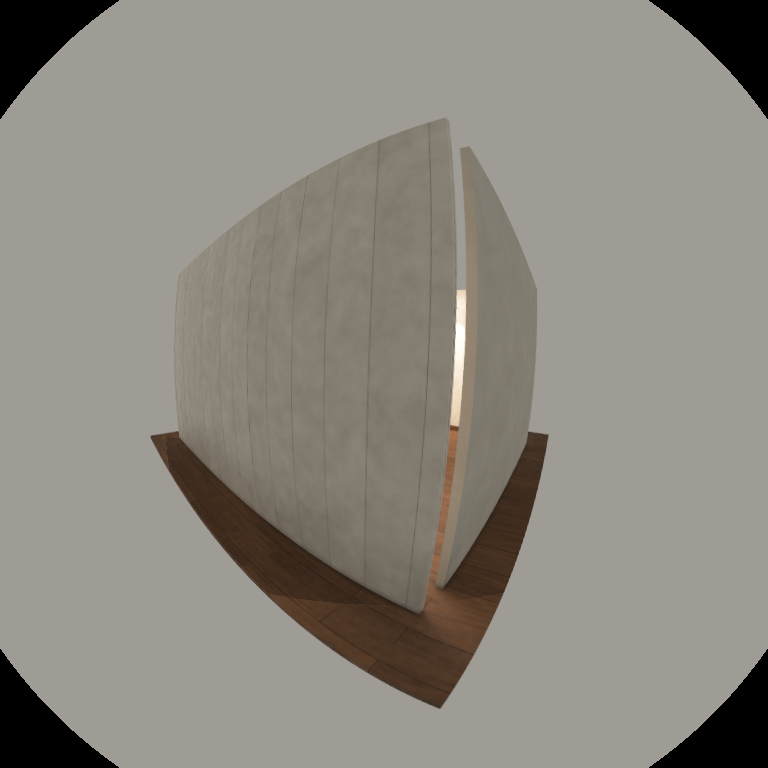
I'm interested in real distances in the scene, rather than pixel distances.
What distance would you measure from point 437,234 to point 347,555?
5.916 ft

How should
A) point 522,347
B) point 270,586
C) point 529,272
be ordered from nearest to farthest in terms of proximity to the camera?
point 270,586 < point 522,347 < point 529,272

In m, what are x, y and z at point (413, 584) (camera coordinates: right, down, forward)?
(0.159, 1.077, 1.239)

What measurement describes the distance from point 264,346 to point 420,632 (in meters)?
2.032

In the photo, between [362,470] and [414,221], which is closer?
[414,221]

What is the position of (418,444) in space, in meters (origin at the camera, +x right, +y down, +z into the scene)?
(0.146, 0.257, 1.168)

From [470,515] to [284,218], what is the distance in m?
2.345

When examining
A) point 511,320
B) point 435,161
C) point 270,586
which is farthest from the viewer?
point 511,320

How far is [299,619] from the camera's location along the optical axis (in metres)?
1.131

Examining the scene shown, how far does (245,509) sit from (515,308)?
2994mm

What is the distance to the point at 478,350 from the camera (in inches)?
50.66

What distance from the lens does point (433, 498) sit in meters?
1.142

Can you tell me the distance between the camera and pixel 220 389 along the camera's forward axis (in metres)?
2.353

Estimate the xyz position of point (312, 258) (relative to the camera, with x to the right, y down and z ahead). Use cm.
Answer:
(-41.1, -72.1, 147.0)

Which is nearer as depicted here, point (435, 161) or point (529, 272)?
point (435, 161)

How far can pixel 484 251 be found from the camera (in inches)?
51.24

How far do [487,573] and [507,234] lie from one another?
2521mm

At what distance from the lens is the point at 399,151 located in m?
1.079

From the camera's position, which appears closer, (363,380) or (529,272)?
(363,380)

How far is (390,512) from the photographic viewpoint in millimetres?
1286

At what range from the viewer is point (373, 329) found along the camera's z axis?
125.8 centimetres

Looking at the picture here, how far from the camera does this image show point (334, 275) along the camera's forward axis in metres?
1.377

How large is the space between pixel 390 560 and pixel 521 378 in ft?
7.469
